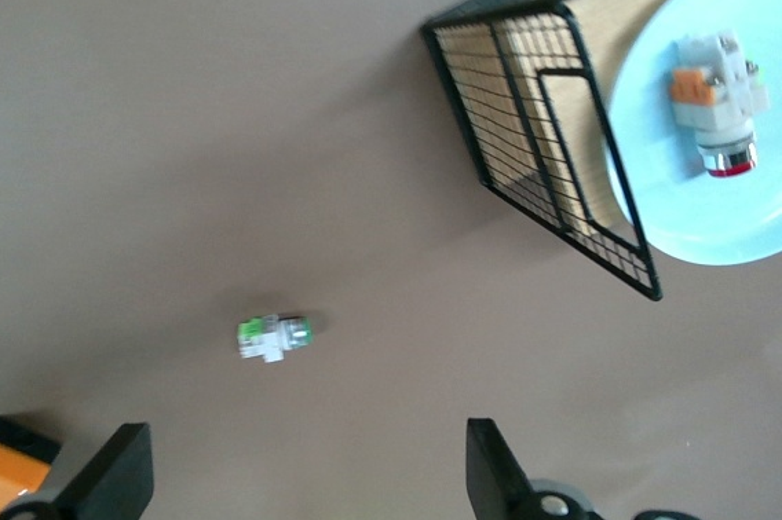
pre-approach gripper alignment for the button at pixel (716, 109) - 0.211 m right, then 0.117 m up
Up/down to aim the jaws at the plate at pixel (686, 220) (camera frame) - up
the button at pixel (716, 109) along-axis offset from the gripper tips - 0.133 m
